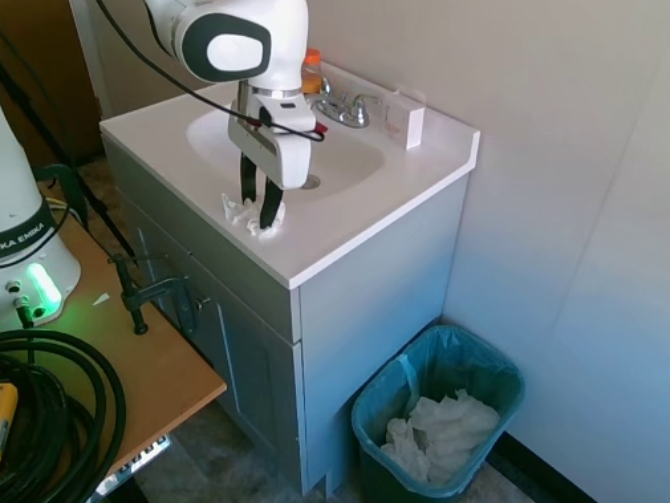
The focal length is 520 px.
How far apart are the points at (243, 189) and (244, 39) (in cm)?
27.7
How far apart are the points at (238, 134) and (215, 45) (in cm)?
21.1
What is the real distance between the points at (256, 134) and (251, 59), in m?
0.143
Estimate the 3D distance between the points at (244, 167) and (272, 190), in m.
0.089
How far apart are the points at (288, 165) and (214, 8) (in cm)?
21.4
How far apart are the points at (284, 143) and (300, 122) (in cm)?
3.6
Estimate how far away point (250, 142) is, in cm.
77.7
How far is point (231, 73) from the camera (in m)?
0.641
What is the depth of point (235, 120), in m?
0.813
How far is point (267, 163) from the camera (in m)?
0.738
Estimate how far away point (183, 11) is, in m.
0.643
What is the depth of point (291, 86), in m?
0.712
